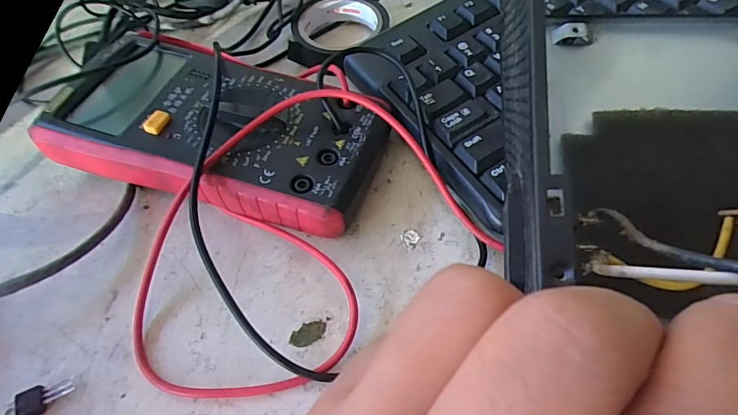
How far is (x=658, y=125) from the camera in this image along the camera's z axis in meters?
0.195

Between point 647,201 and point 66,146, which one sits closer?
point 647,201

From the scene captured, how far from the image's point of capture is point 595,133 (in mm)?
196

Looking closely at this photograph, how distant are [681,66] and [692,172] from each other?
0.053 metres

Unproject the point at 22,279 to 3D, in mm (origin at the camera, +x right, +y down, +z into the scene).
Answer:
(-136, 28, 179)

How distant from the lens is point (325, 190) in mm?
197

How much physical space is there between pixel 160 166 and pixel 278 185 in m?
0.055

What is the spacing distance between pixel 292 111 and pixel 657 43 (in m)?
0.173

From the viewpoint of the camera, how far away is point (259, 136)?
0.214m

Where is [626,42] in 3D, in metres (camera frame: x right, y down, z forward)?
(0.120, -0.077, 0.212)

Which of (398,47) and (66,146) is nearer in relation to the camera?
(66,146)

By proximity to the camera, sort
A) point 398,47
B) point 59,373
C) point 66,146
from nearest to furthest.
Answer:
point 59,373 < point 66,146 < point 398,47

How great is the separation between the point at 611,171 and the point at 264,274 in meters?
0.154

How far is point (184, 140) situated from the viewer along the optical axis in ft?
0.686

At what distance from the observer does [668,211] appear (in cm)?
18.3

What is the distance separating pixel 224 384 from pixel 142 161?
0.104m

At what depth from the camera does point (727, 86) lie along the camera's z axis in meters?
0.201

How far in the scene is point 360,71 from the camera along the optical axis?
25.8cm

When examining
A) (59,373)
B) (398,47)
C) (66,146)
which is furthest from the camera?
(398,47)

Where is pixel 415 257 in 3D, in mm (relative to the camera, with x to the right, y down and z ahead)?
(21, 22, 205)

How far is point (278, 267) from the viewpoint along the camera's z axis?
0.667 feet

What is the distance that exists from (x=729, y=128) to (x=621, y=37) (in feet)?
0.201

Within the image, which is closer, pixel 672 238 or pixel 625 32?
pixel 672 238
